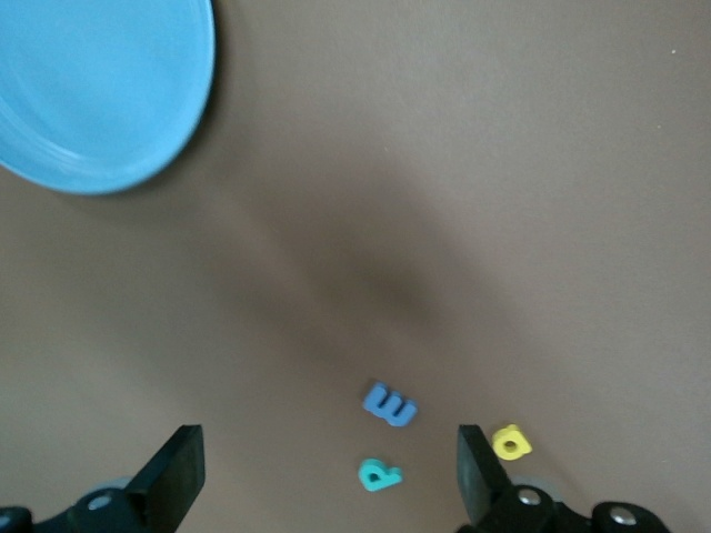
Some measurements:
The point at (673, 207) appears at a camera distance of twenty-seven centimetres.
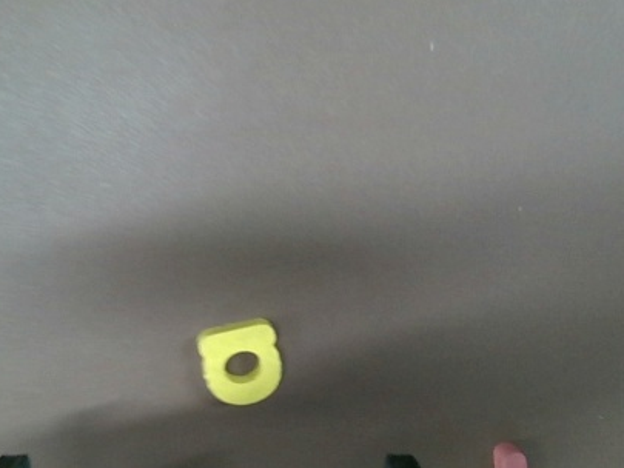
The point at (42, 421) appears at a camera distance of eighteen centimetres.
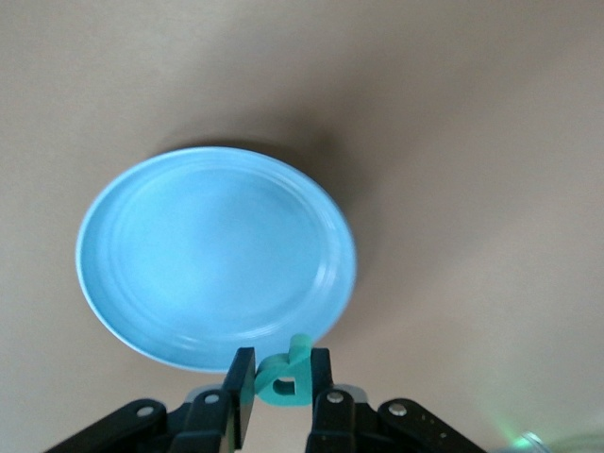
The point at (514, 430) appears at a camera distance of forty-five centimetres.
